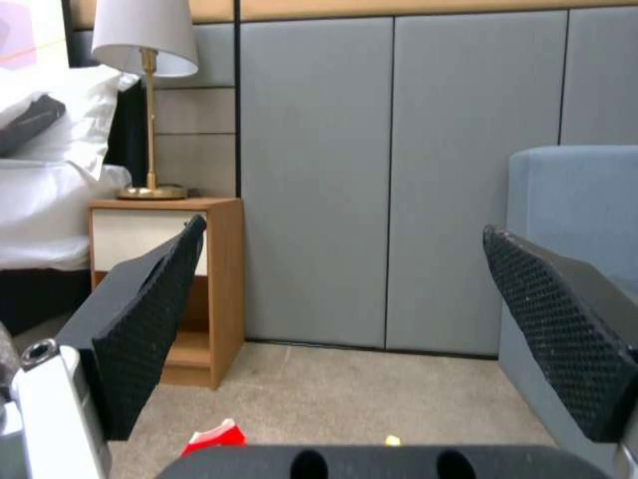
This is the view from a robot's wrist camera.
Q: Find the depth of the point at x=269, y=227.
A: approx. 1213 mm
Q: The point at x=445, y=230 and the point at x=519, y=352: which one is nearer to the camera?
A: the point at x=519, y=352
Q: Tell me how far into the scene the point at x=416, y=366 sits, measured from the camera.
A: approx. 1124 mm
Q: Depth reading at the point at x=397, y=142?
A: approx. 1129 mm
Q: How much distance separates the camera from the point at x=482, y=132?
A: approx. 1090 mm
Q: Less than 2400 mm from the camera: is that where the point at x=50, y=54 is?
A: yes
Q: How far is the point at x=269, y=227 away from the point at x=416, y=366?
A: approx. 645 mm
